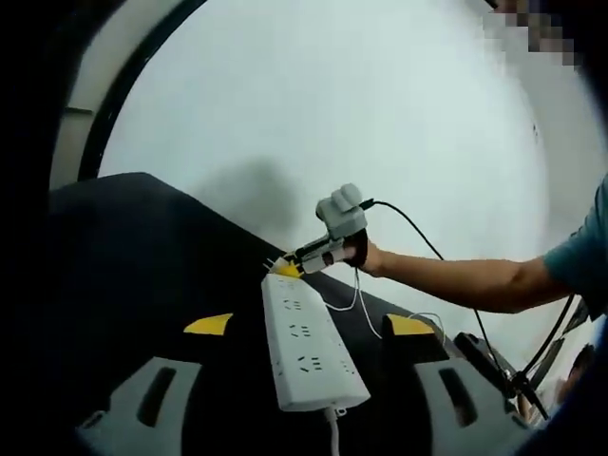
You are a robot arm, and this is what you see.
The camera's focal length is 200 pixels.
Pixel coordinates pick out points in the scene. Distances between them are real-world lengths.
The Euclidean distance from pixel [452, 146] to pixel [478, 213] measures 0.33 metres.
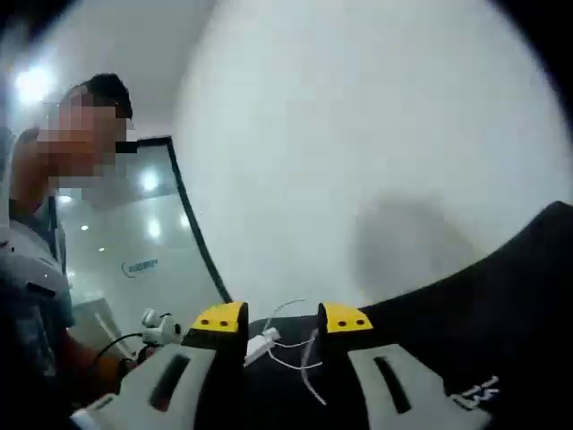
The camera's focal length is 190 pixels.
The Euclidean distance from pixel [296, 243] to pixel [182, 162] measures 1.16 metres.
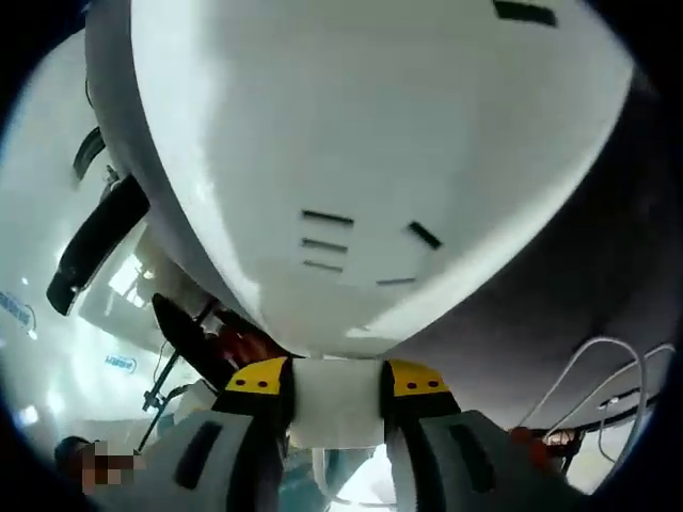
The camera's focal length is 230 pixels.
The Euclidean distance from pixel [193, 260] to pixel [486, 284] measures 0.35 metres.
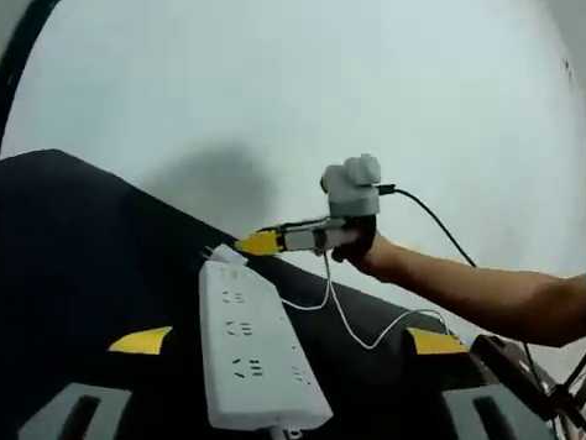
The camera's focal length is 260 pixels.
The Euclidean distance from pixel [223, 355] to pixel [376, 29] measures 0.60 metres.
